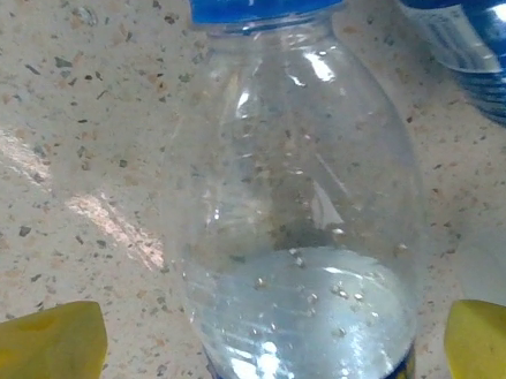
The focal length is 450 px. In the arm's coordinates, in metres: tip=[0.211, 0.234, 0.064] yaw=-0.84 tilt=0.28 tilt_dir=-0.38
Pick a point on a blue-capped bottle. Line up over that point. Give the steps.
Blue-capped bottle: pixel (255, 184)
Going straight down, the gripper lands at: (267, 303)
Gap right in the picture: about 0.005 m, after correcting for the viewing angle (in raw pixels, the point is left of the landing spot)
Gap up in the picture: about 0.014 m
Picture right, in the arm's axes = (cos(yaw), sin(yaw)) = (cos(-0.84), sin(-0.84)) = (0.667, -0.745)
Picture up, in the arm's axes = (-sin(yaw), cos(yaw)) = (0.745, 0.667)
Move = gap right * picture right + gap up * picture up = 0.005 * (0.667, -0.745) + 0.014 * (0.745, 0.667) = (0.014, 0.006) m
Goal = tip + move = (0.211, 0.234) + (0.014, 0.006) = (0.225, 0.240) m
Distance to move = sqrt(0.014^2 + 0.006^2) = 0.015 m
Lined up before moving (within 0.02 m)? 0.015 < 0.02, so yes
